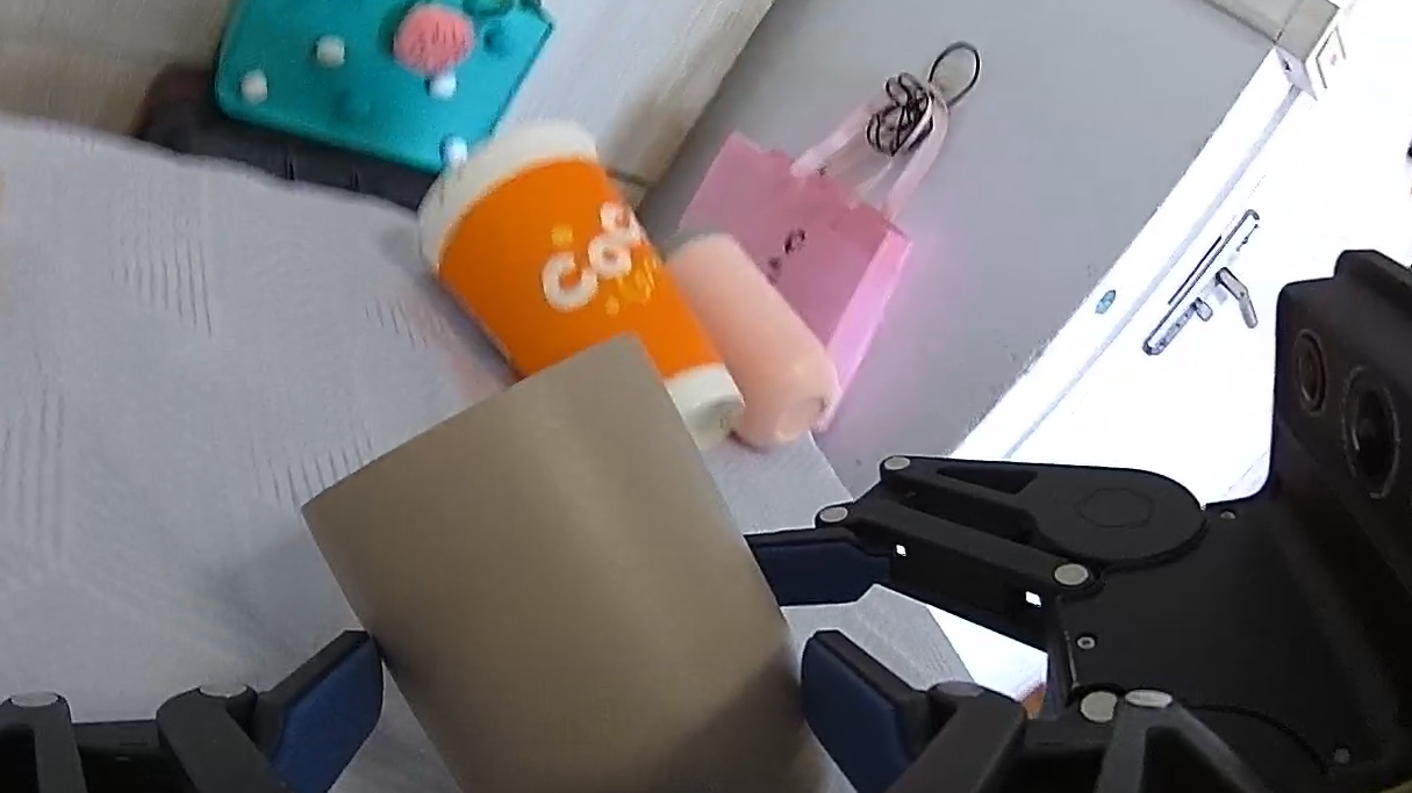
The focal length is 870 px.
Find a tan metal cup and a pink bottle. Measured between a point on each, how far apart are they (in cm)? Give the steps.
Tan metal cup: at (551, 576), depth: about 13.4 cm
Pink bottle: at (783, 372), depth: about 38.7 cm
Gap across the image: about 11.0 cm
Depth gap = 38.7 - 13.4 = 25.3 cm
Total distance = sqrt(gap across the image^2 + depth gap^2) = sqrt(11.0^2 + 25.3^2) = 27.6 cm
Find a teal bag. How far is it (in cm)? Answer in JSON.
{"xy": [384, 42], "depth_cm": 72.4}
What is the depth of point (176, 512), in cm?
21.0
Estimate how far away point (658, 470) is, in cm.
14.5
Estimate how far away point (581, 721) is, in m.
0.14
